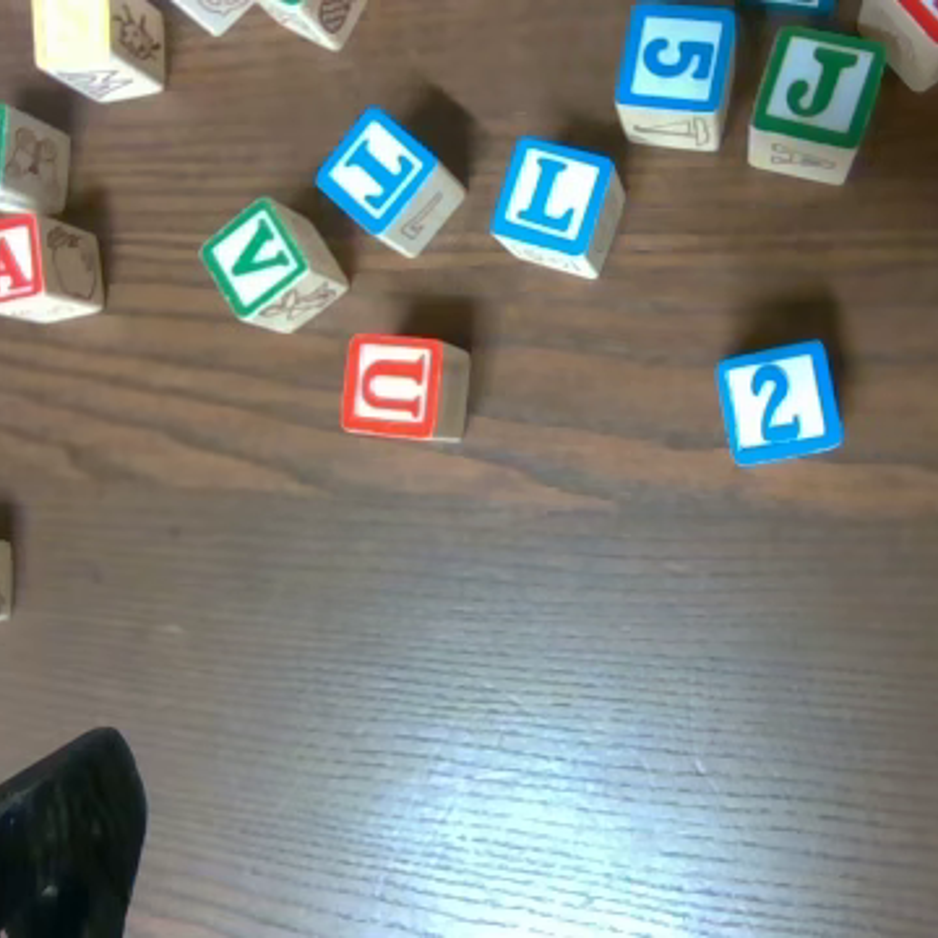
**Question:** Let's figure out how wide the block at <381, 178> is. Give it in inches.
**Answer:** 1.5 inches wide.

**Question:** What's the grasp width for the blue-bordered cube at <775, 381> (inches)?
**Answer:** Roughly 1.1 inches.

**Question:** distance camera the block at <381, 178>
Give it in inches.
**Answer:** It's roughly 10.1 inches from the lens.

